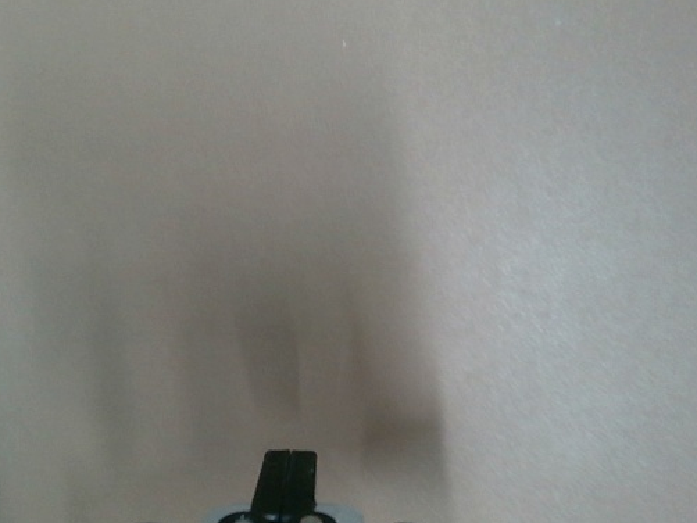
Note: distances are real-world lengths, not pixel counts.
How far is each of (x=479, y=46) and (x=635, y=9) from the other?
4.2cm

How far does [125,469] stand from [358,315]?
0.094m

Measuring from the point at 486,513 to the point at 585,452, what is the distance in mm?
34

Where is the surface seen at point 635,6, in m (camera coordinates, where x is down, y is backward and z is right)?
(-0.070, -0.153, 0.079)

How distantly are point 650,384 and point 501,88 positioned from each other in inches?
3.71

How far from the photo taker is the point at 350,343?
0.163 metres

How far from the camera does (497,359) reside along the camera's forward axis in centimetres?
15.9

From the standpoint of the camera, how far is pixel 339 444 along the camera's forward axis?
16.5 centimetres

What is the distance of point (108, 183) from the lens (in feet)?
0.552

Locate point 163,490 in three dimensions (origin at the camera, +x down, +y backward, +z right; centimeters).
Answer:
(7.5, -17.0, -6.1)

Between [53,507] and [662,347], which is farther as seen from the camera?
[53,507]

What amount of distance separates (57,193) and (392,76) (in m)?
0.112

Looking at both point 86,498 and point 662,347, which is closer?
point 662,347

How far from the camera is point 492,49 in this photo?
15.7cm

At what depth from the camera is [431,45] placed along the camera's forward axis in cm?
15.8

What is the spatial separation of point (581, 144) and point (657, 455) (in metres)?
0.091

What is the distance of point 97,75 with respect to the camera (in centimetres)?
16.7

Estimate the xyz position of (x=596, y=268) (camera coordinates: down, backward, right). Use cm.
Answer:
(0.2, -15.8, 7.1)

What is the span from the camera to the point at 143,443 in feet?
0.562

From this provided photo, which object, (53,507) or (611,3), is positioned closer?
(611,3)

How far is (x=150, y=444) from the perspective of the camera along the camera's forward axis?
17.1 cm
